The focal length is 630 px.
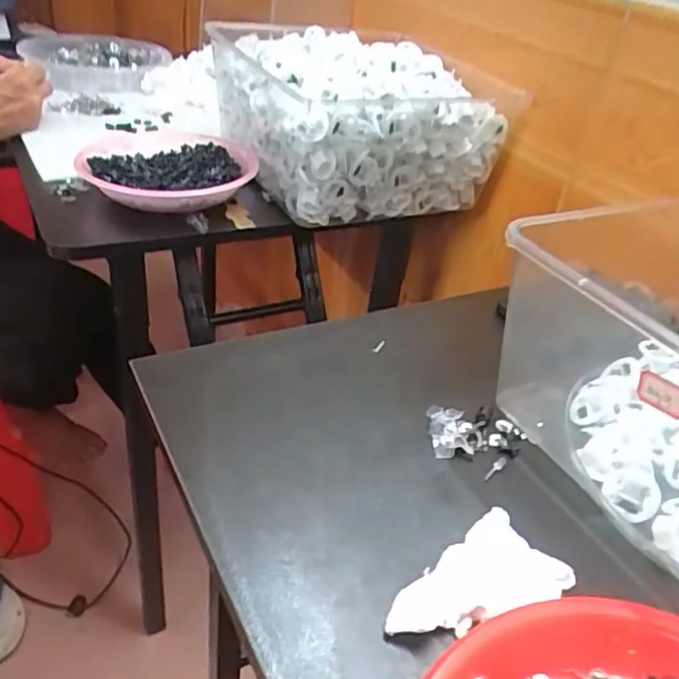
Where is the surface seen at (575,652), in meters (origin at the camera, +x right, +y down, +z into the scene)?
(0.115, 0.152, 0.306)

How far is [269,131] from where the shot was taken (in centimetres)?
68.5

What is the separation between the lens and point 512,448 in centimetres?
43.8

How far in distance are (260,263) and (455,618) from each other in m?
0.997

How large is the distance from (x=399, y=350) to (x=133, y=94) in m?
0.614

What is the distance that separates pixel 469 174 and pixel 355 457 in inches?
17.36

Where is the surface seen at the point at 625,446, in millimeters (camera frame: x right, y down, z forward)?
(194, 73, 427)

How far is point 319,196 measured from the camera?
0.646 metres

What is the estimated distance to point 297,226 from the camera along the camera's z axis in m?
0.688

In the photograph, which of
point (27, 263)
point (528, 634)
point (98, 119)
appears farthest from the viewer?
point (27, 263)

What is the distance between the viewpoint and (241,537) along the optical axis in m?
0.355

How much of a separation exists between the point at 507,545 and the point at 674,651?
0.092 metres

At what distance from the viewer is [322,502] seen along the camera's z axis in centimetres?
38.3

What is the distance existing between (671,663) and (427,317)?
315mm

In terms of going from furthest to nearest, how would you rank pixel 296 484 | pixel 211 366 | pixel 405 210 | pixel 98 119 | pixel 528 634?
pixel 98 119, pixel 405 210, pixel 211 366, pixel 296 484, pixel 528 634

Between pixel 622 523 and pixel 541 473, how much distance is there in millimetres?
57

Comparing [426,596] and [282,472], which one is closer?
[426,596]

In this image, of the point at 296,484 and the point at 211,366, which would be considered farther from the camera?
the point at 211,366

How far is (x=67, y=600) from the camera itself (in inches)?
43.26

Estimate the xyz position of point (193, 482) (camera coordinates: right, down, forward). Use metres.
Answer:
(-0.090, 0.088, 0.385)

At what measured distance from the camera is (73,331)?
2.965ft

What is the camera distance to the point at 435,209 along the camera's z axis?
2.457 feet

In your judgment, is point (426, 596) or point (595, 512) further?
point (595, 512)
